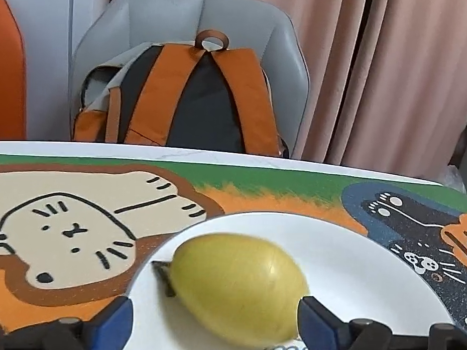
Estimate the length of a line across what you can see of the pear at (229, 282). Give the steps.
True size ~ 5.9 cm
Opposite edges: (216, 336), (242, 234)
Size in the image = sqrt((242 - 216)**2 + (336 - 234)**2) = 105 px
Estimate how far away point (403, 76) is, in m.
1.45
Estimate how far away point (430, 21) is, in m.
1.29
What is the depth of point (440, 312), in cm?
21.2
